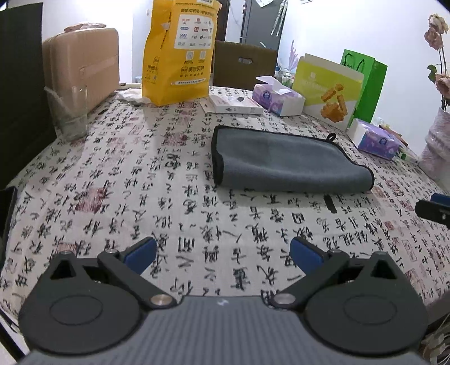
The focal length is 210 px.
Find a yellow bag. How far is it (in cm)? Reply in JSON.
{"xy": [180, 50], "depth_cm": 41.4}
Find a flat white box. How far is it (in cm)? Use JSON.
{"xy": [235, 104], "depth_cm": 50.1}
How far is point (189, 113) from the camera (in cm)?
47.9
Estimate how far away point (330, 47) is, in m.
1.251
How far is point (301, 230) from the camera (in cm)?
24.8
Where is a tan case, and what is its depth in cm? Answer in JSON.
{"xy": [84, 62], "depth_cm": 34.5}
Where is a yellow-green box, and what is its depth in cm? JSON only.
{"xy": [326, 90], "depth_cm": 51.8}
